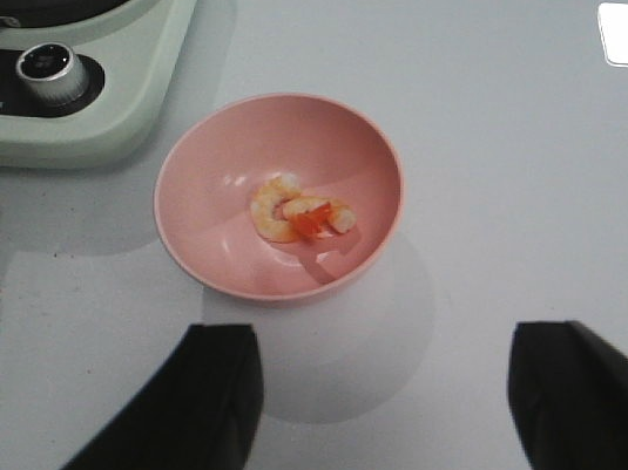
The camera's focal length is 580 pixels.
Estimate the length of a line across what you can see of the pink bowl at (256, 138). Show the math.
True size ~ 13.1 cm
Edge pixels: (155, 197), (402, 197)
Size in the image = 402 - 155 = 247 px
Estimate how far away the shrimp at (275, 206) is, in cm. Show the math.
True size ~ 4.1 cm
Edge pixels: (275, 177), (275, 242)
Size in the image = 242 - 177 = 65 px
Depth = focal length * true size / size in the image = 580 * 4.1 / 65 = 36.6 cm
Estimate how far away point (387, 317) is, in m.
0.339
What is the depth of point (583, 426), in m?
0.084
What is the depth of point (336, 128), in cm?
35.2
